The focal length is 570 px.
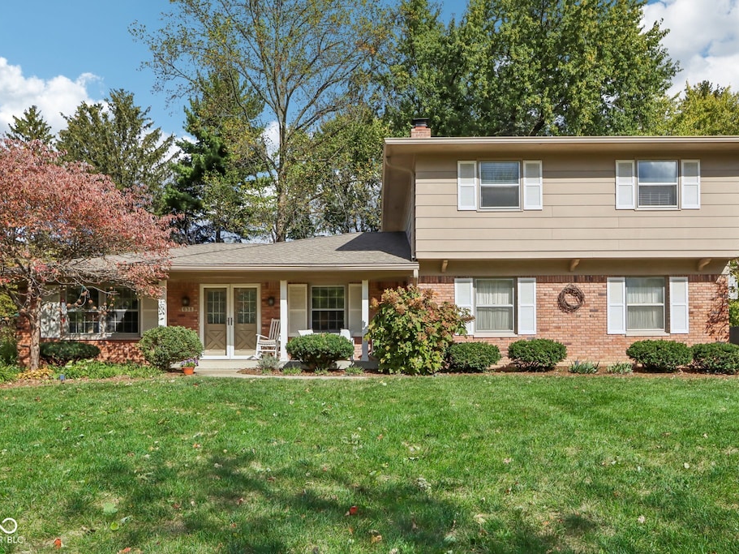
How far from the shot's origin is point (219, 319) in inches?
610

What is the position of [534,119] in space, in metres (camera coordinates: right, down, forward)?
(7.64, -7.27, 26.08)

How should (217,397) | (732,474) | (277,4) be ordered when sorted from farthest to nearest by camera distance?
(277,4)
(217,397)
(732,474)

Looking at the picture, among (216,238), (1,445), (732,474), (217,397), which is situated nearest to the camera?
(732,474)

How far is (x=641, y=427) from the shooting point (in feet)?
21.2

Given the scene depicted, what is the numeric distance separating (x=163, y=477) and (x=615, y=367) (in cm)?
1015

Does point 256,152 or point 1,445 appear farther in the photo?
point 256,152

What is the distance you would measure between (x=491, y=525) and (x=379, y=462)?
1.54 metres

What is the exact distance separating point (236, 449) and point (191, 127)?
26.0 m

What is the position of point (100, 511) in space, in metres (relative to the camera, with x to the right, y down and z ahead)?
(-1.97, 1.71, 4.19)

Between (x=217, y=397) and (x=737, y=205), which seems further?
(x=737, y=205)

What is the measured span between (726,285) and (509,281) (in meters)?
5.15

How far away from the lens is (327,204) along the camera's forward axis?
25.8m

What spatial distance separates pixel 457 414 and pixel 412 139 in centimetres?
729

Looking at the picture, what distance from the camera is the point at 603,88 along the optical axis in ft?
81.9

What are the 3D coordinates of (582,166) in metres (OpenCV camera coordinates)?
(4.96, -2.57, 13.16)

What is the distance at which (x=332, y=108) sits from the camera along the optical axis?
2472 cm

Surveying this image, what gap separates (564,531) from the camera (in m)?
3.90

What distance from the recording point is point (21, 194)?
35.3ft

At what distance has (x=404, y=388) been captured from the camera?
938cm

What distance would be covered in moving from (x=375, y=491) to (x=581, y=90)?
23.6 meters

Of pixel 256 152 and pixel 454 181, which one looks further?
pixel 256 152

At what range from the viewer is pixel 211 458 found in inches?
213
